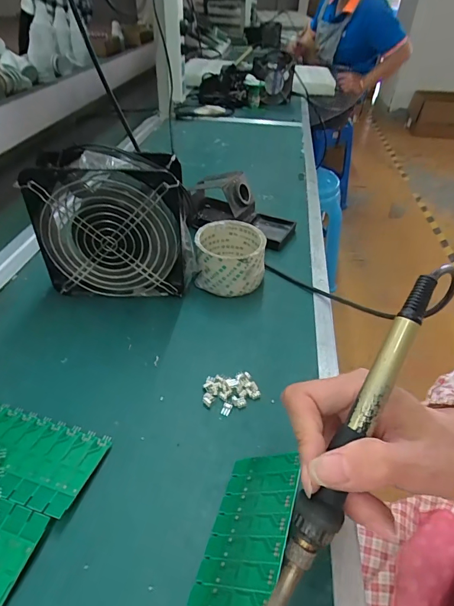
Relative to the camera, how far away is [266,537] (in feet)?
0.74

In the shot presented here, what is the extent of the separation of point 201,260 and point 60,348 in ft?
0.58

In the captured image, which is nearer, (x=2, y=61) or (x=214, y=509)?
(x=214, y=509)

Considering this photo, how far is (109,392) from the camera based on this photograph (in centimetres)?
34.2

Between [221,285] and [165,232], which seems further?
[221,285]

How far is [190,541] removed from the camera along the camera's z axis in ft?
0.83

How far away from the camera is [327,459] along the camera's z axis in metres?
0.17

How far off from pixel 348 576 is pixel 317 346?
20.1cm

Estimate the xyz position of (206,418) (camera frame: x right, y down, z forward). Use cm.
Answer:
(-1.8, 9.8, 32.5)

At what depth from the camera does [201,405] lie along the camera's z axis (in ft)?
1.10

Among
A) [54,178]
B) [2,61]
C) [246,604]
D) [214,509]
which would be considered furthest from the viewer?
[2,61]

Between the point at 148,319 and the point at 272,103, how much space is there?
104.9cm

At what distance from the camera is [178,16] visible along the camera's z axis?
91.1cm

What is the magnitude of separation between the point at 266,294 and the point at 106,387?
0.22 metres

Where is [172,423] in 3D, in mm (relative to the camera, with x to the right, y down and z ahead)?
(-46, 101, 320)

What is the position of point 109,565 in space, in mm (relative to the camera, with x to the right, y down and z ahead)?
(-74, 166, 242)

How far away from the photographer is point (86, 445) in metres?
0.29

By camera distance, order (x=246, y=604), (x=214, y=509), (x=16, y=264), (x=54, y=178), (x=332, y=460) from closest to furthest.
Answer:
(x=332, y=460)
(x=246, y=604)
(x=214, y=509)
(x=54, y=178)
(x=16, y=264)

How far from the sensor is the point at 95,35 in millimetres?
1903

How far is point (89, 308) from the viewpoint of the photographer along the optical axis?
1.433 feet

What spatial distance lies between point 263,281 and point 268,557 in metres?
0.31

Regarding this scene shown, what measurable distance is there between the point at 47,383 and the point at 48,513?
0.13 metres

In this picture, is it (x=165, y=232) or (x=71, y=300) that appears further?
(x=71, y=300)
